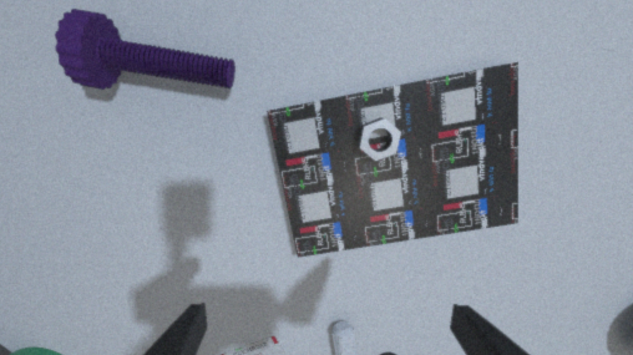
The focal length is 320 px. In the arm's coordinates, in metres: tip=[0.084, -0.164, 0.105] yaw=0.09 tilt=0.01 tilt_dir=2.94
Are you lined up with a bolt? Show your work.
Bolt: at (102, 54)
Where the gripper would land: (318, 212)
Gap right in the picture ≈ -0.143 m
Gap up in the picture ≈ 0.115 m
Picture right, in the arm's axes = (cos(yaw), sin(yaw)) = (cos(0.09), sin(0.09)) = (0.996, 0.090)
Picture up, in the arm's axes = (-sin(yaw), cos(yaw)) = (-0.090, 0.996)
Move = gap right × picture right + gap up × picture up = -0.143 × (0.996, 0.090) + 0.115 × (-0.090, 0.996) = (-0.153, 0.102) m
Target = tip + move = (0.084, -0.164) + (-0.153, 0.102) = (-0.069, -0.062) m
Length of the move = √((-0.153)² + 0.102²) = 0.184 m
Lined up (within 0.02 m)? 0.184 ≥ 0.02, so no
